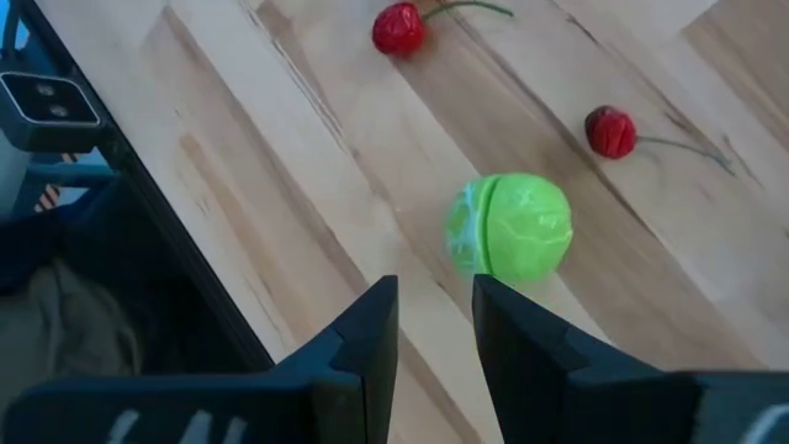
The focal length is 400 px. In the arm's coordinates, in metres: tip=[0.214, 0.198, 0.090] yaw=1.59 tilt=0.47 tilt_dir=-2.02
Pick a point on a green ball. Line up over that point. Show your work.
Green ball: at (512, 225)
Where the gripper would land: (484, 251)
Offset right in the picture ≈ 0.010 m
Offset up in the picture ≈ 0.012 m
Picture right, in the arm's axes = (cos(yaw), sin(yaw)) = (cos(1.59), sin(1.59)) = (-0.019, 1.000)
Picture up, in the arm's axes = (-sin(yaw), cos(yaw)) = (-1.000, -0.019)
Move = offset right × picture right + offset up × picture up = 0.010 × (-0.019, 1.000) + 0.012 × (-1.000, -0.019) = (-0.012, 0.010) m
Goal = tip + move = (0.214, 0.198) + (-0.012, 0.010) = (0.202, 0.208) m
Distance to move = √((-0.012)² + 0.010²) = 0.016 m
Lined up before the move (within 0.02 m)? 0.016 < 0.02, so yes
